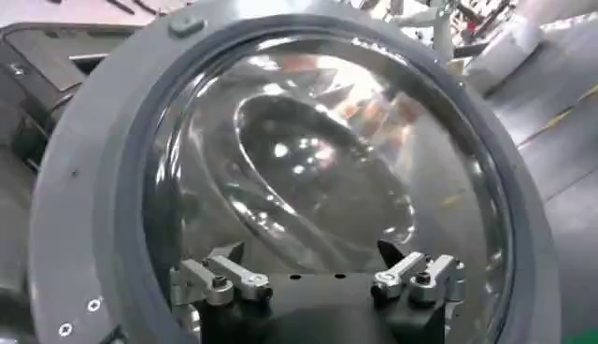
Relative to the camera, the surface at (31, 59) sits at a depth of 40.7 centimetres.
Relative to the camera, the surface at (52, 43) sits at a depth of 43.2 centimetres.
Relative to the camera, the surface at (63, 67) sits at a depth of 41.6 centimetres.
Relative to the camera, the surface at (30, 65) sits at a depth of 40.5 centimetres.
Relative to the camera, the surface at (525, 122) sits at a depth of 148.8 centimetres.
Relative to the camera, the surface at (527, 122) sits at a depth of 146.9 centimetres.
